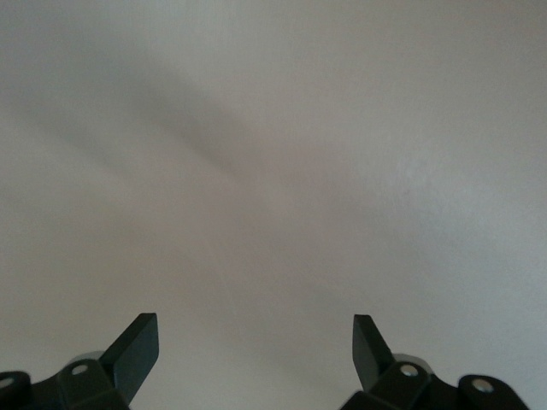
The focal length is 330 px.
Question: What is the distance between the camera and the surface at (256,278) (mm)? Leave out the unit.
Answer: 309

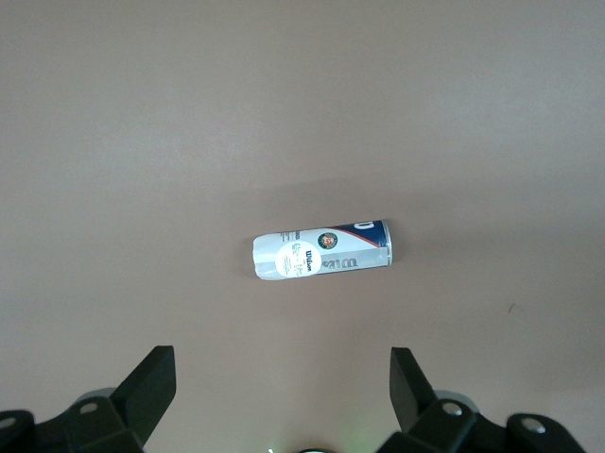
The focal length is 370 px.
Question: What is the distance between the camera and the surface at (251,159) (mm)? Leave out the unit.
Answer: 596

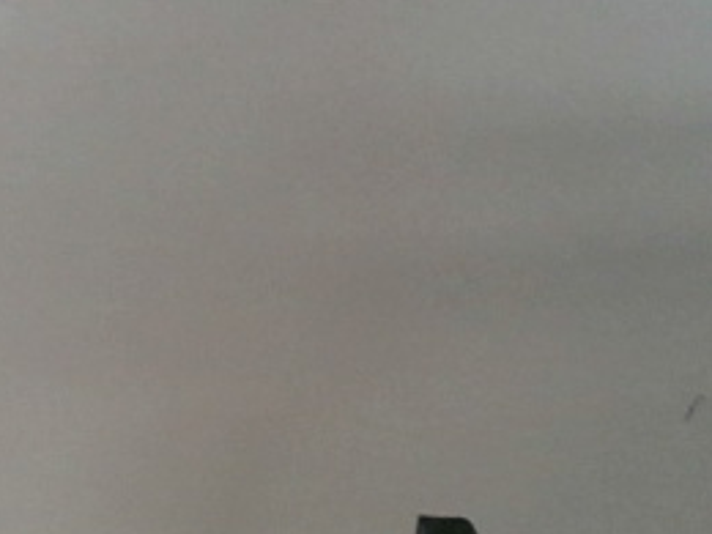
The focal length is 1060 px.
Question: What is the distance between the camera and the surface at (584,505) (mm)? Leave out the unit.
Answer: 726

